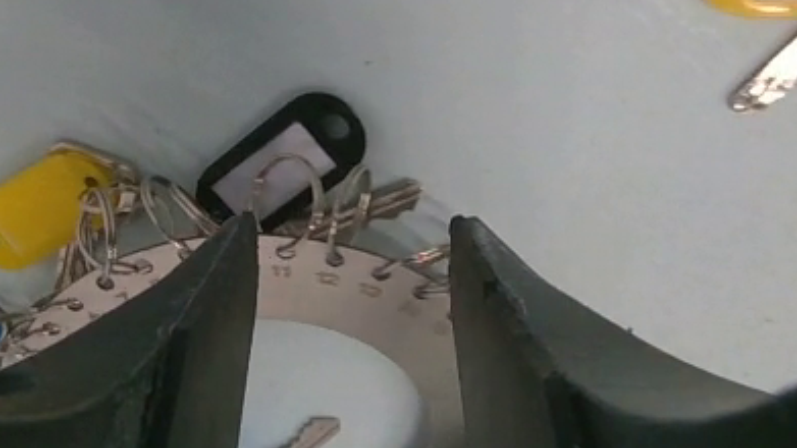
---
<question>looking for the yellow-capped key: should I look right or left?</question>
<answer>left</answer>
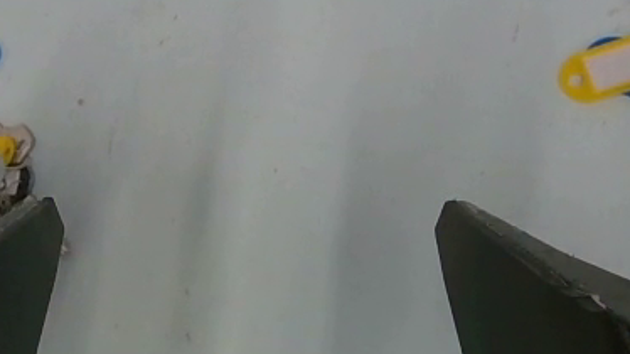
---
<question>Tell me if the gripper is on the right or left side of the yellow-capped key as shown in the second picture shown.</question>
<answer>left</answer>
